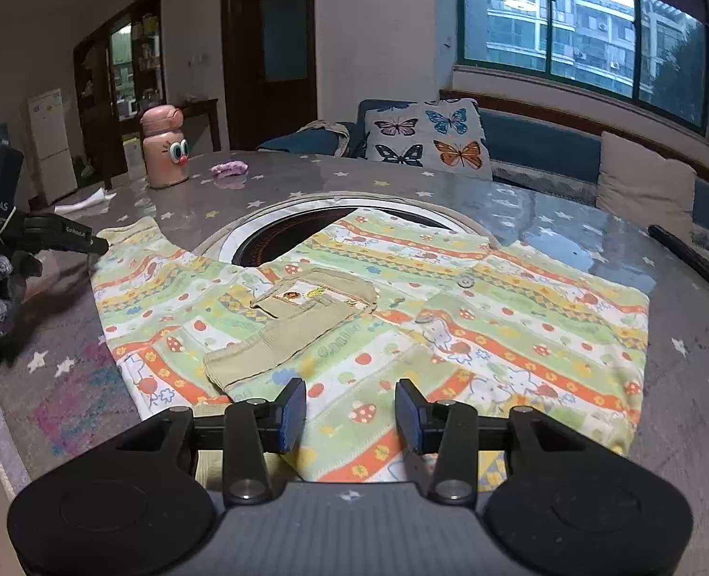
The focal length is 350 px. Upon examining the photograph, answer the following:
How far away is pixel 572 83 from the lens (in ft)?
5.907

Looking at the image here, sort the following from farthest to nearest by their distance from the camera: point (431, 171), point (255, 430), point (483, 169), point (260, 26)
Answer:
1. point (260, 26)
2. point (483, 169)
3. point (431, 171)
4. point (255, 430)

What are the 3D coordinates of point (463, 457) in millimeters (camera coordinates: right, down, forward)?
(23, 35, 64)

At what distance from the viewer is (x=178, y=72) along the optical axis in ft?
7.933

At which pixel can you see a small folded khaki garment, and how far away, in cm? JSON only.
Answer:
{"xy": [293, 324], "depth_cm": 20.8}

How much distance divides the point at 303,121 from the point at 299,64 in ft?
1.530

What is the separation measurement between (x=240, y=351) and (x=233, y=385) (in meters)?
0.028

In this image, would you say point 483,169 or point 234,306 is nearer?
point 234,306

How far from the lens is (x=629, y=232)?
1.348 ft

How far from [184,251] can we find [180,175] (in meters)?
0.328

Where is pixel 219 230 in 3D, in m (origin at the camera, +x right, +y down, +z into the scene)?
(-0.155, -0.067, 0.379)

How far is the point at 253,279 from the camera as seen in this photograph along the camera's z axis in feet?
0.898

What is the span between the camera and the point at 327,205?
0.438 metres

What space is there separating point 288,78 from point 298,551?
284.2cm

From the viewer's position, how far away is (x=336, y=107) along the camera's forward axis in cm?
205.8

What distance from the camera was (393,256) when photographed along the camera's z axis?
0.325 metres

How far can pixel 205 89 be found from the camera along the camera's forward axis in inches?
94.46

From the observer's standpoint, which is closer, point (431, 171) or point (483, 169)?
point (431, 171)
